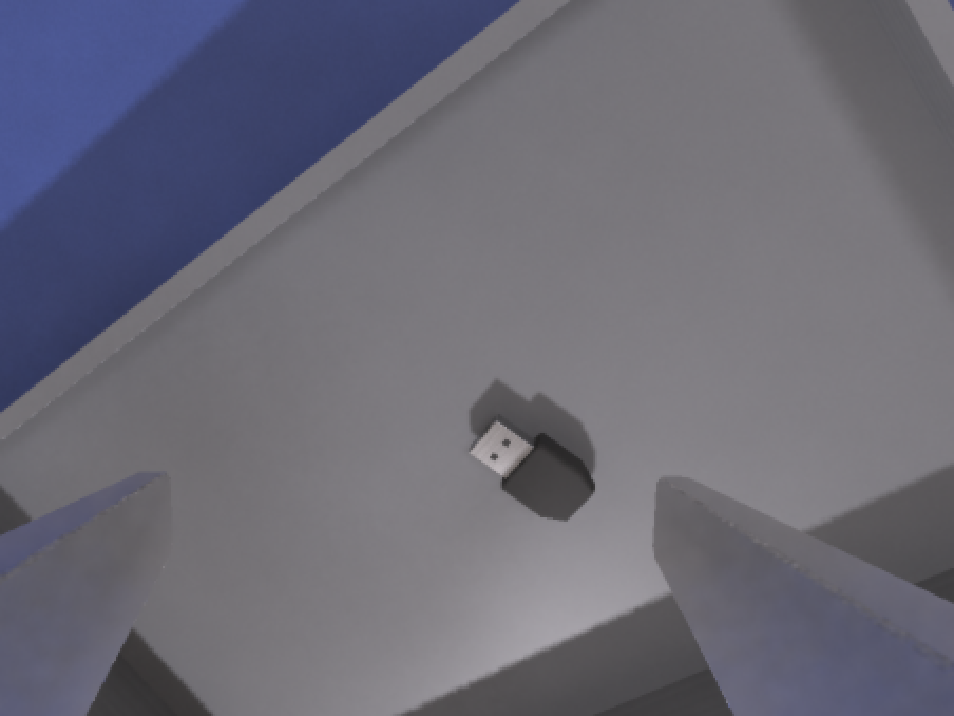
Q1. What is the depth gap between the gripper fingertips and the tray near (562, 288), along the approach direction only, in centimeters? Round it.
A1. About 7 centimeters.

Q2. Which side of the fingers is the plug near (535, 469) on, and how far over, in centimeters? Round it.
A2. Right: 3 centimeters.

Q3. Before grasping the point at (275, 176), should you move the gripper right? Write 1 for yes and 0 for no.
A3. 0

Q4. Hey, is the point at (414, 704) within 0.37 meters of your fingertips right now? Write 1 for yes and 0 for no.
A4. 1

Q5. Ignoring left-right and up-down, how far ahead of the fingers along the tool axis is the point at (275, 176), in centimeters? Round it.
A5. About 8 centimeters.

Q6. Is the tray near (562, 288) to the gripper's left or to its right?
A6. Right.

